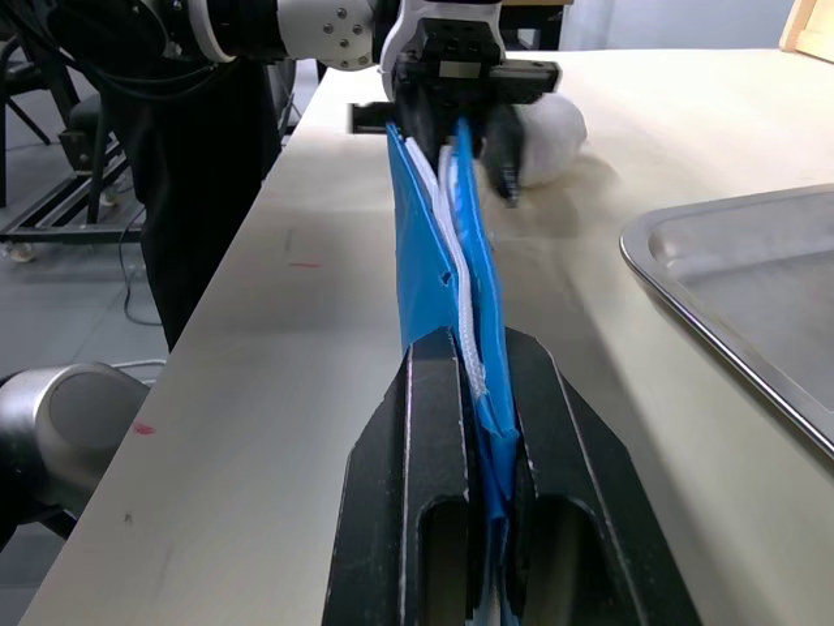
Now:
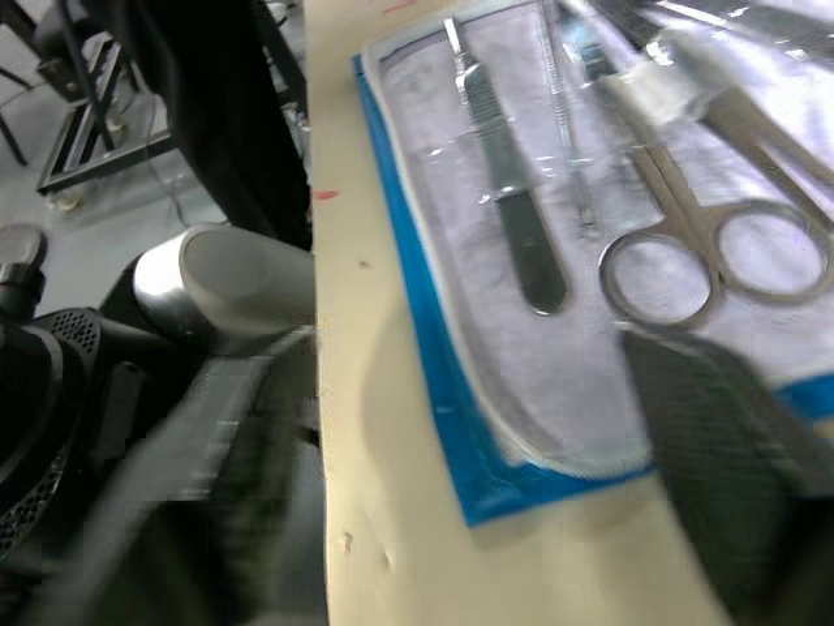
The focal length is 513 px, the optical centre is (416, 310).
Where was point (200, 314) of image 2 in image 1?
[37, 457]
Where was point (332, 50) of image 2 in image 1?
[236, 282]
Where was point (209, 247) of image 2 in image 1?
[84, 390]
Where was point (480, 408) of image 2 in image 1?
out of view
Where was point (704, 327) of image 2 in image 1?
out of view
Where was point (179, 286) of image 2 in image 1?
[30, 422]
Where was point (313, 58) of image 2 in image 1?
[217, 282]
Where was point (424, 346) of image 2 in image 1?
out of view
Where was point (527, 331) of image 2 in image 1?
out of view
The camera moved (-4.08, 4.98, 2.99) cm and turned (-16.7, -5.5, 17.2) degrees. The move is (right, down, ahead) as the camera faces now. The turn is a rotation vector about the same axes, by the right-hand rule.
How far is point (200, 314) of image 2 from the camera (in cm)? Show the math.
Match in image 1: (37, 457)
Lens distortion: small
Corrected for the turn = (37, 457) rotated by (16.7, 5.5, -17.2) degrees = (160, 387)
Disparity in y = 387 - 314 = 73 px
Pixels from centre = 387 - 310 = 77 px
Depth = (focal length × move down - pixels from centre × move ahead) / disparity = (513 × 4.98 - 77 × 2.99) / 73 = (2554.74 - 230.23) / 73 = 2324.51 / 73 = 31.8 cm
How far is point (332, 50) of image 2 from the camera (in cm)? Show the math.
Match in image 1: (236, 282)
Lens distortion: small
Corrected for the turn = (236, 282) rotated by (16.7, 5.5, -17.2) degrees = (260, 180)
Disparity in y = 180 - 50 = 130 px
Pixels from centre = 180 - 310 = -130 px
Depth = (focal length × move down - pixels from centre × move ahead) / disparity = (513 × 4.98 - (-130) × 2.99) / 130 = (2554.74 - (-388.7)) / 130 = 2943.44 / 130 = 22.6 cm
